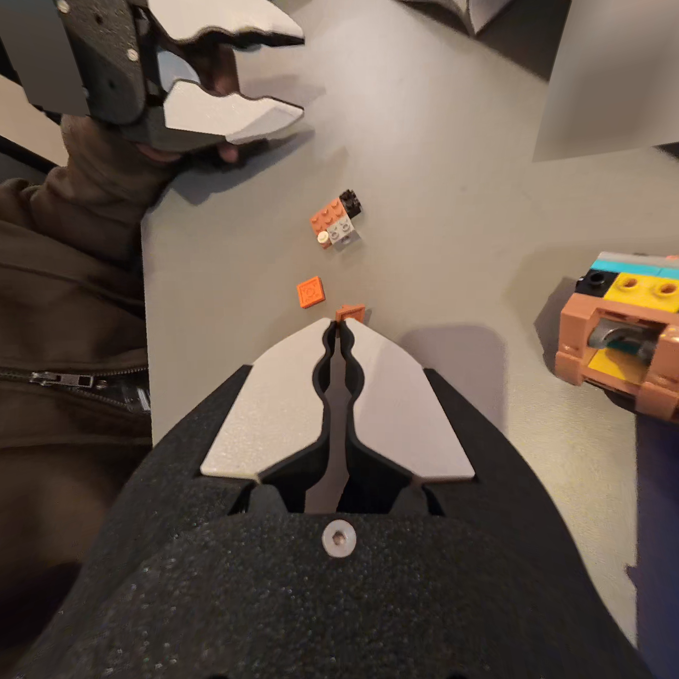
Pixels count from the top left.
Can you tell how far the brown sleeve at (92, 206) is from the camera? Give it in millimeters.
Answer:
Looks like 290 millimeters.
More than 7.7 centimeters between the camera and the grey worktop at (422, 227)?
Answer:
yes
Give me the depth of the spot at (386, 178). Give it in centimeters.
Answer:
Roughly 17.9 centimeters from the viewpoint.
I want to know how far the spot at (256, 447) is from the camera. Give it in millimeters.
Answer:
It's 69 millimeters away.
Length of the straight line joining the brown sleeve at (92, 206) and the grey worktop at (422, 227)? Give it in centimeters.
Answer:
It's about 33.3 centimeters.
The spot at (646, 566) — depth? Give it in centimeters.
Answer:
I'd estimate 9.7 centimeters.
